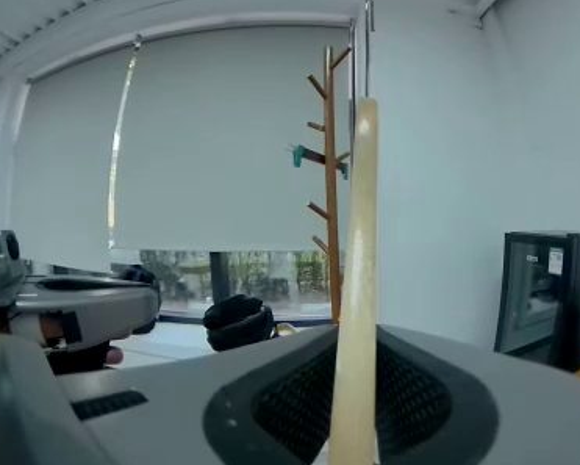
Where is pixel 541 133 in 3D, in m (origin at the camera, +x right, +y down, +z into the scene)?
(1.462, -0.582, 0.808)

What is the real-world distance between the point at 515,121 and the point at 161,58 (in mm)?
2690

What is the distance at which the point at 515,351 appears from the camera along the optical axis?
0.784m

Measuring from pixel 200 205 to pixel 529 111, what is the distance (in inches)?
88.26

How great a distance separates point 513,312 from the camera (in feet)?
2.649

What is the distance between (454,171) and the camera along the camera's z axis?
116.8 centimetres

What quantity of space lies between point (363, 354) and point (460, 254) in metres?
1.495

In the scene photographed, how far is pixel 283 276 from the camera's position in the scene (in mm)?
1731

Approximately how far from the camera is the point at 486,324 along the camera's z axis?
3.903ft

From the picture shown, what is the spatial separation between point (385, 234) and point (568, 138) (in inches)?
47.93

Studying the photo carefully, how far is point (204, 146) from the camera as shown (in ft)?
5.049

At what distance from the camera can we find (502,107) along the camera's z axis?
1083mm

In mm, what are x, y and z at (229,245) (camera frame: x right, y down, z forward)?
(-392, 81, 1553)

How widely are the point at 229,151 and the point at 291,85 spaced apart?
615 millimetres

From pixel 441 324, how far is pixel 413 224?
680 millimetres

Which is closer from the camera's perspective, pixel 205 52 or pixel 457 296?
pixel 457 296

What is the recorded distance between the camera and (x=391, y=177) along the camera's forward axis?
1.217 m

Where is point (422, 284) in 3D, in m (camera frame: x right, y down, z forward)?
(0.764, 0.323, 1.226)

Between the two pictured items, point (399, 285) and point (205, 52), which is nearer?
point (399, 285)

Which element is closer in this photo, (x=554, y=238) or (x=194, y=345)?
(x=554, y=238)

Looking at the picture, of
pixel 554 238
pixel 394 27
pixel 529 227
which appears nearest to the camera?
pixel 554 238

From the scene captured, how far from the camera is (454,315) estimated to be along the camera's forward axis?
3.985 ft

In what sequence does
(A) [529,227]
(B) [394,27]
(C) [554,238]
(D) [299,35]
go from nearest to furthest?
1. (C) [554,238]
2. (A) [529,227]
3. (B) [394,27]
4. (D) [299,35]
